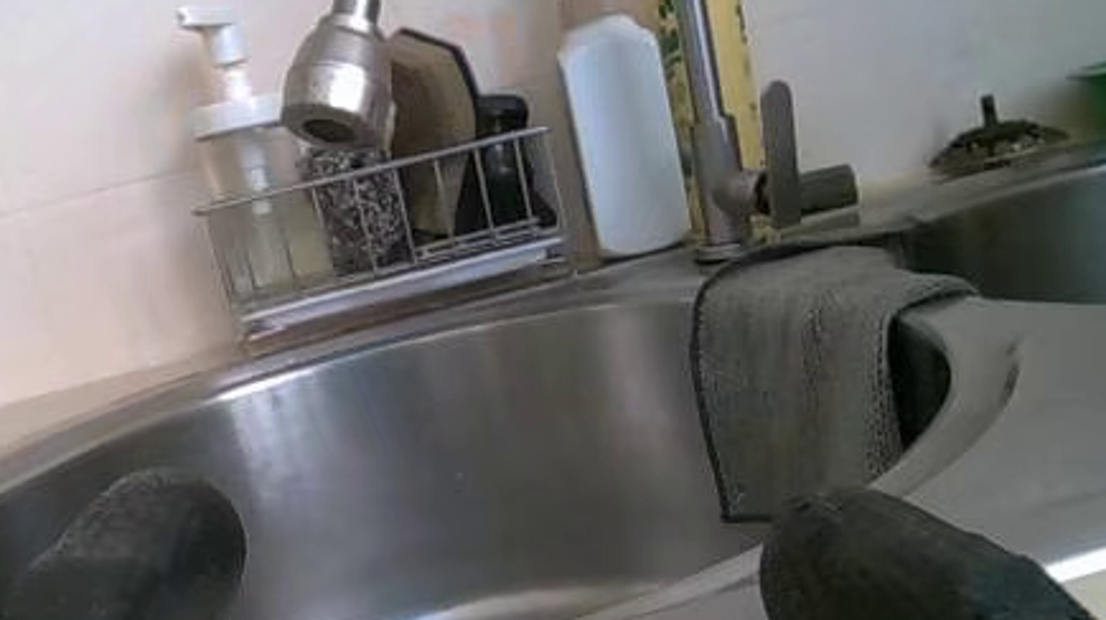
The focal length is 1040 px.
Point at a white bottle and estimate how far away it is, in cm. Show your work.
Position in the image: (614, 74)
Opposite edges: (564, 93), (661, 72)
Span in pixels = sqrt((661 - 564)^2 + (93 - 72)^2) = 99 px
True span ≈ 5.4 cm
Depth = focal length * true span / span in pixels = 1040 * 5.4 / 99 = 56.7 cm
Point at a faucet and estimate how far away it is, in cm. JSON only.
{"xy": [336, 92], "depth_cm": 37.3}
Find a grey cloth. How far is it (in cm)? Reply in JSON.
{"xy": [794, 384], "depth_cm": 41.5}
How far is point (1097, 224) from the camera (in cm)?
54.6
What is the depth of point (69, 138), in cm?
60.0
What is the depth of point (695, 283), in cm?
49.9
